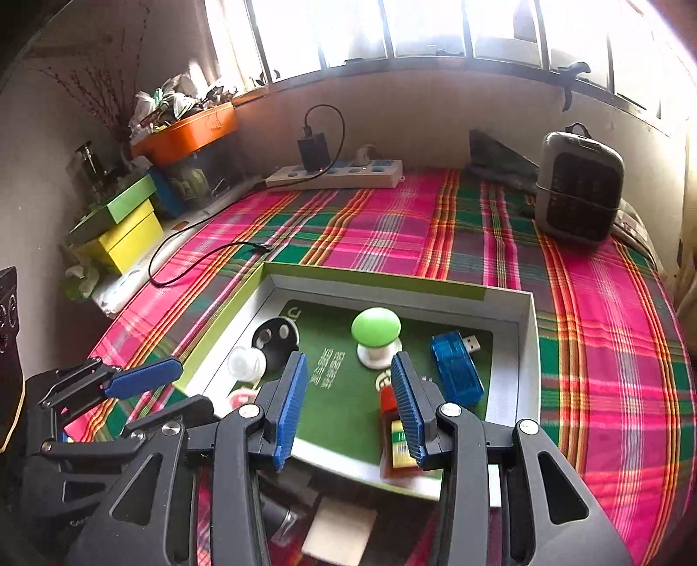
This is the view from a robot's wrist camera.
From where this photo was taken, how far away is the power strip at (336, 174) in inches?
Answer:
The depth is 16.8 inches.
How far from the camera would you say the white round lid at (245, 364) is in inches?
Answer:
Approximately 7.3 inches.
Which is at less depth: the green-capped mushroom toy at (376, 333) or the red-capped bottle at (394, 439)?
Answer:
The red-capped bottle is closest.
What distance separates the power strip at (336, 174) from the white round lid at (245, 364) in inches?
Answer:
I get 14.1 inches.
